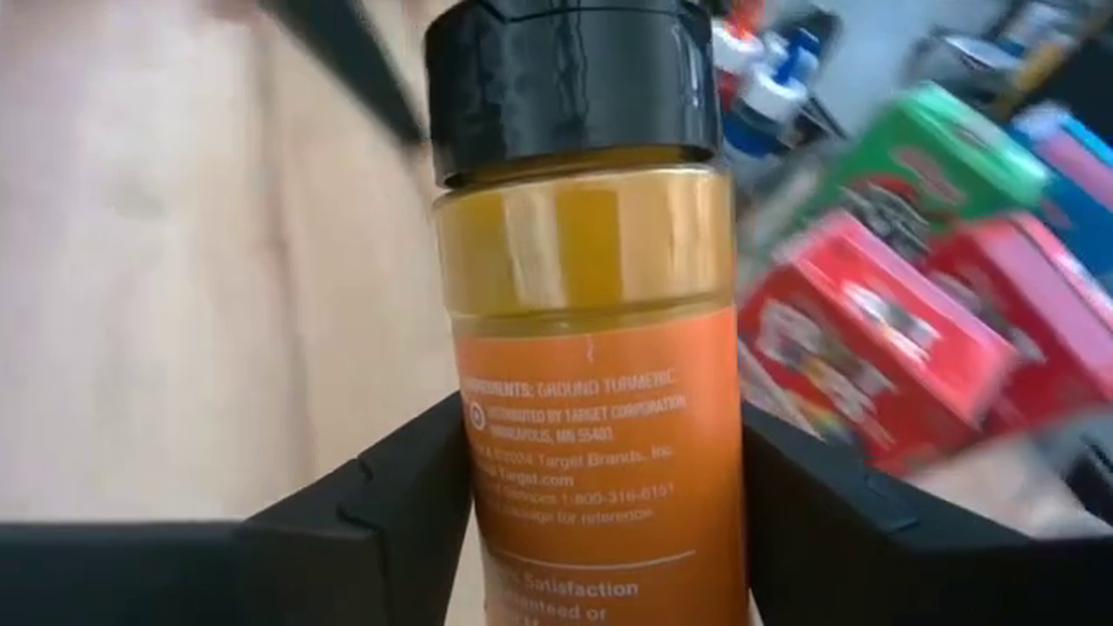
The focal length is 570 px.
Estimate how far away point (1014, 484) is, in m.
0.312
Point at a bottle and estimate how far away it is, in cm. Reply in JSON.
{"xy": [581, 214], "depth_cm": 7.1}
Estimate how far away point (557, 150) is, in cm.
7.2
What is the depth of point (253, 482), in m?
0.218
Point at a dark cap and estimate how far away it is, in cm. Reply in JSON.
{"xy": [566, 77], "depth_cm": 7.1}
